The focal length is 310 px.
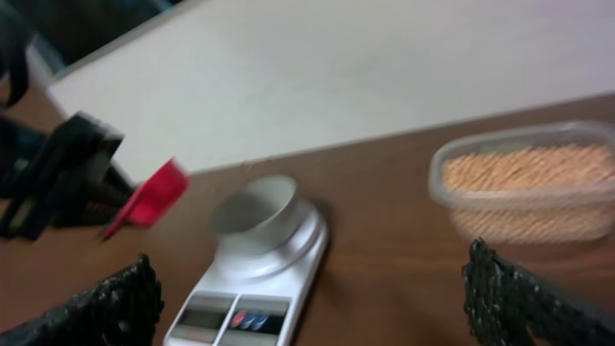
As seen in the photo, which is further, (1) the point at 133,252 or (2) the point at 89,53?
(2) the point at 89,53

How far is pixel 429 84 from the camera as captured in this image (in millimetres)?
546

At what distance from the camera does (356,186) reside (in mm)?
499

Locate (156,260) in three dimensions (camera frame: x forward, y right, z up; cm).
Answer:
(53.8, -25.7, -15.5)

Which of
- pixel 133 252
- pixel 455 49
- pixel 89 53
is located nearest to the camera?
pixel 455 49

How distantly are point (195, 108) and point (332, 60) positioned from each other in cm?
35.1

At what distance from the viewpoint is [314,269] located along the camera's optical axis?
0.36 metres

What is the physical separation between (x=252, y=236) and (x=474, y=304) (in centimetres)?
27.2

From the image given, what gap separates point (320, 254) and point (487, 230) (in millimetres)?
182

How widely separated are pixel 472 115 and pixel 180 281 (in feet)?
1.83

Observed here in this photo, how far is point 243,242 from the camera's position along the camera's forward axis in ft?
1.12

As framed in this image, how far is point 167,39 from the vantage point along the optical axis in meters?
0.66

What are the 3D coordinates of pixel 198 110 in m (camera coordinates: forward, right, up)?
(0.734, -0.250, 0.144)

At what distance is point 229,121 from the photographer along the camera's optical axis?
28.47 inches

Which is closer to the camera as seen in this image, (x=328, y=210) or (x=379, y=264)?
(x=379, y=264)

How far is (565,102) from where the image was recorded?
489mm

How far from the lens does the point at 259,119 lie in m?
0.69

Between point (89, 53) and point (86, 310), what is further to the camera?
point (89, 53)

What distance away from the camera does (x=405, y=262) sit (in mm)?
333

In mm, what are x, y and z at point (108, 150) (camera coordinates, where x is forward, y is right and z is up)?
(287, -182, 19)

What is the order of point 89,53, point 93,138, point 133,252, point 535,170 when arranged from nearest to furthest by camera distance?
point 93,138, point 535,170, point 133,252, point 89,53

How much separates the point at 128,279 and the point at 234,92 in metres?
0.64

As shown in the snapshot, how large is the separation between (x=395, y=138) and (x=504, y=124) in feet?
0.59
